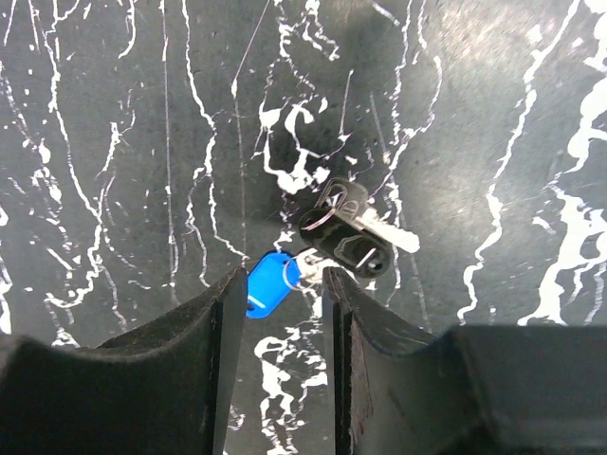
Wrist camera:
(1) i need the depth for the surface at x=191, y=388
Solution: About 7.3 centimeters from the camera.
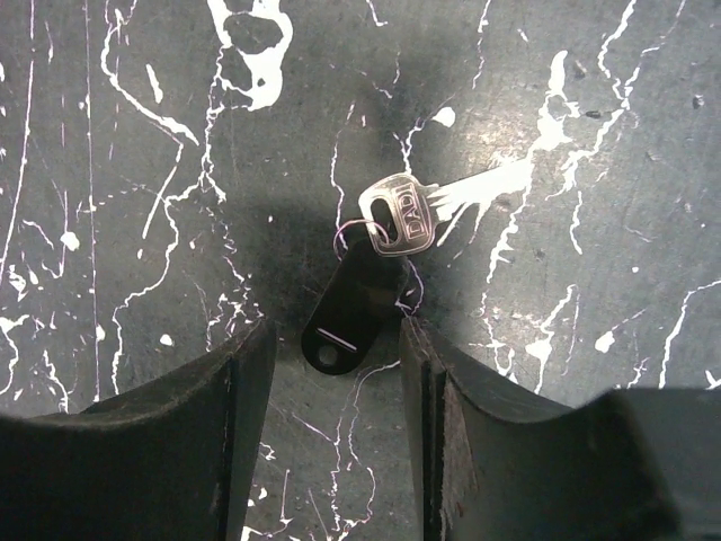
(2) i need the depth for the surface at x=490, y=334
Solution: About 15.1 centimeters from the camera.
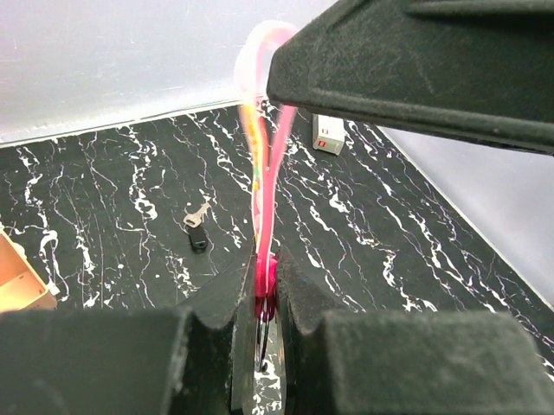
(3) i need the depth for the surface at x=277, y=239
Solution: About 52.7 centimeters from the camera.
